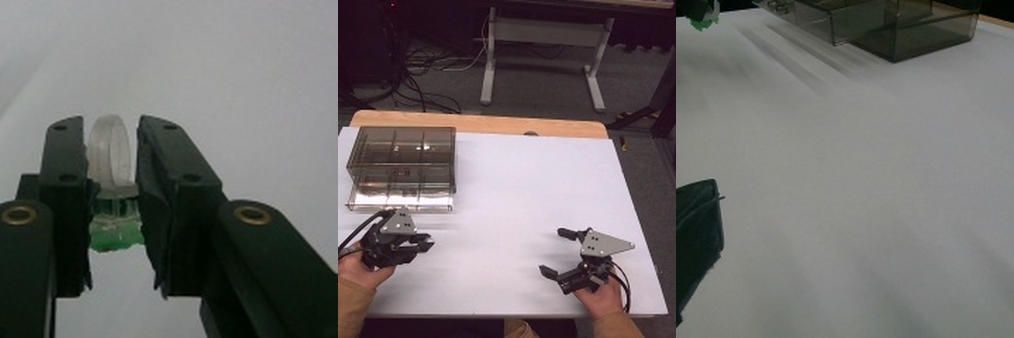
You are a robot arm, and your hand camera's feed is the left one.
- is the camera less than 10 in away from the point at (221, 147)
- yes
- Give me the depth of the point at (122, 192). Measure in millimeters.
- Roughly 97 mm.
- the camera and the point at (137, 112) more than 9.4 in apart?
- no
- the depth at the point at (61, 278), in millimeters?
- The point at (61, 278) sits about 82 mm away.
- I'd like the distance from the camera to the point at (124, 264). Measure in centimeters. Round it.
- About 16 cm from the camera.
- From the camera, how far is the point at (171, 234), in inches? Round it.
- That's 3 in.
